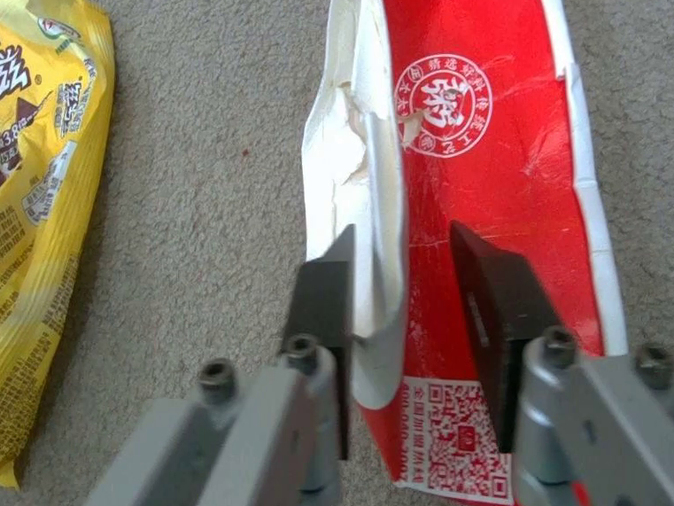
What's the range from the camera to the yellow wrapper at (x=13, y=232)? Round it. Roughly 19 centimeters from the viewpoint.
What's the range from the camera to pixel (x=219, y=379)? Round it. Roughly 8 centimeters from the viewpoint.
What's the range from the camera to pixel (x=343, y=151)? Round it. Roughly 15 centimeters from the viewpoint.
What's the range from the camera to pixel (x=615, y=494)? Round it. Roughly 6 centimeters from the viewpoint.
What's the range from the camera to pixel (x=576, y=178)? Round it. Roughly 14 centimeters from the viewpoint.
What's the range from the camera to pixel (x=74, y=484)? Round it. Roughly 18 centimeters from the viewpoint.
